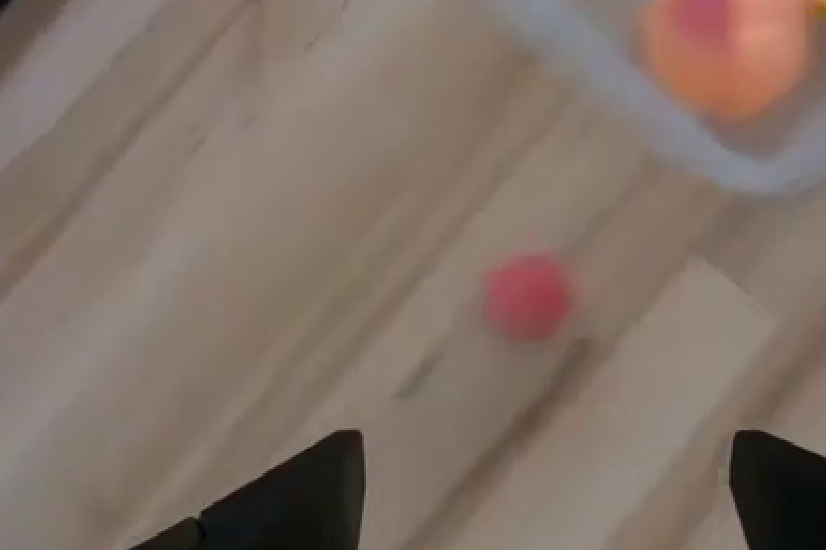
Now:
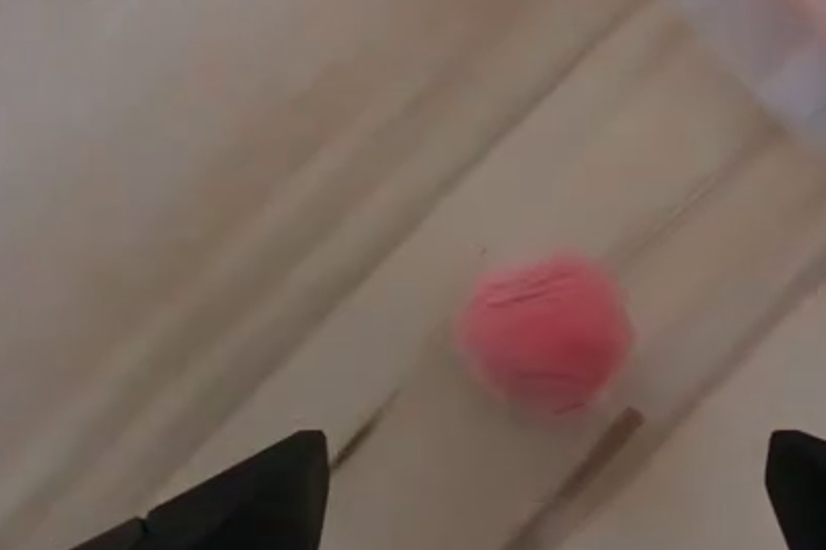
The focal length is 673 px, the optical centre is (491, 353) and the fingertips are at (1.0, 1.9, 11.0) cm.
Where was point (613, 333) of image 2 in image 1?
[564, 295]
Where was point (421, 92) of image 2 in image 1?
[450, 160]
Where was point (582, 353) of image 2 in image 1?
[548, 308]
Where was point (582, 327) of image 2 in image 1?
[547, 293]
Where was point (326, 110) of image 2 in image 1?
[398, 177]
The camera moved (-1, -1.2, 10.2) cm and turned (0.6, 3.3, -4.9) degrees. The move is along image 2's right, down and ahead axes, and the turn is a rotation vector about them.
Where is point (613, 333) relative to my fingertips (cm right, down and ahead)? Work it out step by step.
Same point in image 1: (564, 295)
Lens distortion: small
With the camera's turn undone = (564, 295) rotated by (-0.6, -3.3, 4.9) degrees = (529, 307)
Shift in x = 529 - 613 = -84 px
Pixels from centre = 529 - 491 = 38 px
Depth = (focal length · move right - pixels from centre · move ahead) / shift = (673 · (-1) - 38 · 10.2) / (-84) = (-673 - 387.6) / (-84) = -1060.6 / (-84) = 12.6 cm
Right of the camera = (x - centre x) · depth / focal length = (613 - 491) · 12.6 / 673 = 2.3 cm
Down from the camera = (y - centre y) · depth / focal length = (333 - 353) · 12.6 / 673 = -0.4 cm
Offset = (right, down, depth) - fingertips = (2.3, -0.4, 12.6) - (1.0, 1.9, 11.0) = (1.3, -2.3, 1.6) cm
Would the fingertips close on that exact spot? no
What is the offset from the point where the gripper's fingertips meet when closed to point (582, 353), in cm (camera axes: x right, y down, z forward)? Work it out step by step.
Same point in image 1: (548, 308)
Lens distortion: small
With the camera's turn undone = (548, 308) rotated by (-0.6, -3.3, 4.9) degrees = (512, 319)
Shift in x = 512 - 582 = -70 px
Pixels from centre = 512 - 491 = 21 px
Depth = (focal length · move right - pixels from centre · move ahead) / shift = (673 · (-1) - 21 · 10.2) / (-70) = (-673 - 214.2) / (-70) = -887.2 / (-70) = 12.7 cm
Right of the camera = (x - centre x) · depth / focal length = (582 - 491) · 12.7 / 673 = 1.7 cm
Down from the camera = (y - centre y) · depth / focal length = (353 - 353) · 12.7 / 673 = 0.0 cm
Offset = (right, down, depth) - fingertips = (1.7, 0.0, 12.7) - (1.0, 1.9, 11.0) = (0.7, -1.9, 1.7) cm
Would the fingertips close on that exact spot? no
